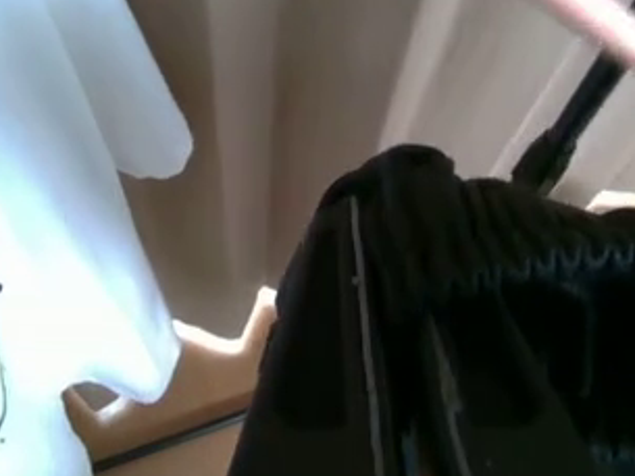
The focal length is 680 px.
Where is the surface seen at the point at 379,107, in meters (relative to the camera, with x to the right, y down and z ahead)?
(0.071, -0.151, 0.782)

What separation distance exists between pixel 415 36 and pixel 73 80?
1.273 ft

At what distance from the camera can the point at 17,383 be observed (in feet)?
1.873

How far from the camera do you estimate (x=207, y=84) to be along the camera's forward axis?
24.61 inches

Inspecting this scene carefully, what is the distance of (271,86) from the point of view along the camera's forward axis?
683mm

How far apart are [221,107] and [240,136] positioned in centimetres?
6.0

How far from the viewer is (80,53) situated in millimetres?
413

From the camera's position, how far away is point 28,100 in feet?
1.295

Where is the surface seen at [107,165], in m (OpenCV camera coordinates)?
(-0.157, -0.054, 0.508)

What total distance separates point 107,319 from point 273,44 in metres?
0.307

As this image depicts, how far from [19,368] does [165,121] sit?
25.2 centimetres

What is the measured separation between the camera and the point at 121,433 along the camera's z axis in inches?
41.30

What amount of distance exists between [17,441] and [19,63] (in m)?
0.330

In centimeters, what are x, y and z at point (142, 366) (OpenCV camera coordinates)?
(-20.2, 14.9, 78.1)

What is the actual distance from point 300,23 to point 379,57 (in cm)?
11.2

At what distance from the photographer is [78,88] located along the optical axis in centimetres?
42.8

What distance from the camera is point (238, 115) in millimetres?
688

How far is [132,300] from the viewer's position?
679mm
